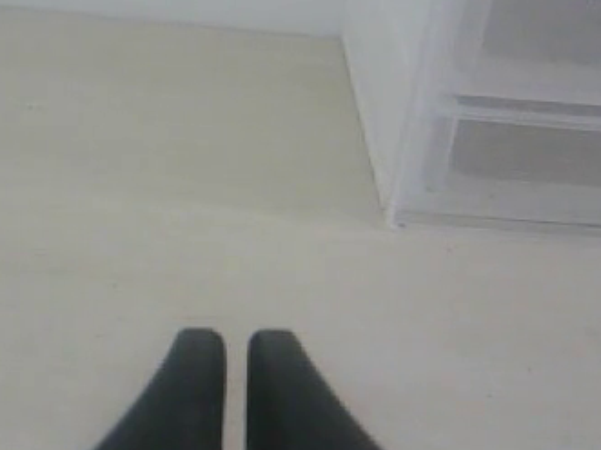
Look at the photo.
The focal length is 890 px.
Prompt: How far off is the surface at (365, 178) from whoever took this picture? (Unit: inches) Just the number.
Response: 21

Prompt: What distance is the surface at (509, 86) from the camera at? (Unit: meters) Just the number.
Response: 0.45

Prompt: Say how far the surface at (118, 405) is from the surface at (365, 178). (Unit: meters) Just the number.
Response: 0.22

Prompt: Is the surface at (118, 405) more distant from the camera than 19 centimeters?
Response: yes

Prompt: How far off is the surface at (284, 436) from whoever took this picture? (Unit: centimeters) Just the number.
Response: 9

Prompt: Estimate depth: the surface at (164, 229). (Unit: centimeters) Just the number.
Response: 46

